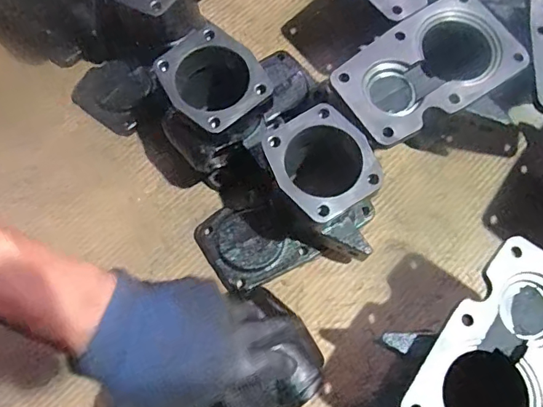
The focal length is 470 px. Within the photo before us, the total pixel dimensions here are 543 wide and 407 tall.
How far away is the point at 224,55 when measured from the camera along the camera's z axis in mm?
494

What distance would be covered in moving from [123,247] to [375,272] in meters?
0.283

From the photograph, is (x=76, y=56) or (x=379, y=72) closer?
(x=379, y=72)

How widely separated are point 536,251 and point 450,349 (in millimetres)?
120

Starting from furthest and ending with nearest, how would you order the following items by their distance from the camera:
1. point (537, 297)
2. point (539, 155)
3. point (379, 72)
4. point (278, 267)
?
point (539, 155) → point (278, 267) → point (379, 72) → point (537, 297)

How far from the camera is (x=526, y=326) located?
405mm

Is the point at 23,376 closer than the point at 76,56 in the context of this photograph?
Yes

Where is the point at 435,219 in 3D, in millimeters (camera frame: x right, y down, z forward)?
(193, 18, 551)

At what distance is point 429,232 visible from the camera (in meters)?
0.546

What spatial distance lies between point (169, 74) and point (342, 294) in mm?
294

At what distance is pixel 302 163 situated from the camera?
53.4 cm

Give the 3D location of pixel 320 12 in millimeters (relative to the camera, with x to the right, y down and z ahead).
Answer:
(66, -254, 630)

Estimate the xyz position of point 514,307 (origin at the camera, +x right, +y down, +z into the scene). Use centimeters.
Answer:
(21.6, 9.2, 41.2)

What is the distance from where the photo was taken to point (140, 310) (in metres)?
0.320

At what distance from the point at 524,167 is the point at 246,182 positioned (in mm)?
336

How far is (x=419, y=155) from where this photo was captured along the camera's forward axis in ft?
1.876

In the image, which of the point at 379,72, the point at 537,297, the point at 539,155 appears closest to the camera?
the point at 537,297

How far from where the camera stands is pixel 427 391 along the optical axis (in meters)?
0.377

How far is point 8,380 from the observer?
50.3cm

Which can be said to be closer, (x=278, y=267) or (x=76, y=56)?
(x=278, y=267)

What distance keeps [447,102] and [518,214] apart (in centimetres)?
18.8

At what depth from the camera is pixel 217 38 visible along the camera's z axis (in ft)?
1.548

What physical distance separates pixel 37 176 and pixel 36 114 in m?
0.086
